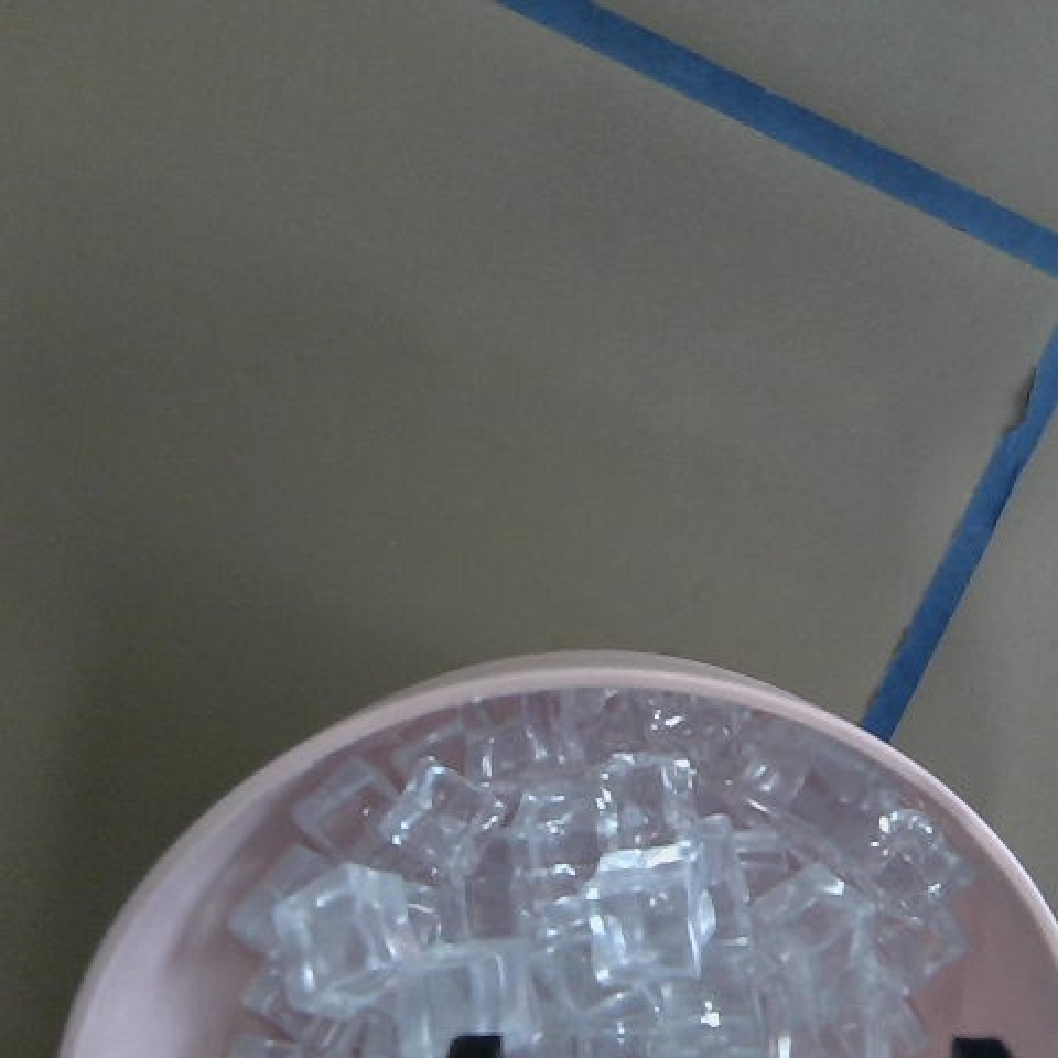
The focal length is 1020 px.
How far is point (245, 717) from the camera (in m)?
0.28
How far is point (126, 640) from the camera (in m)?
0.27
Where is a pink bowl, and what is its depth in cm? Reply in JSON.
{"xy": [166, 975], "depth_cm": 21.5}
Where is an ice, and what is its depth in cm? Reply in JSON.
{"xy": [342, 926], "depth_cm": 21.2}
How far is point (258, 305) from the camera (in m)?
0.26
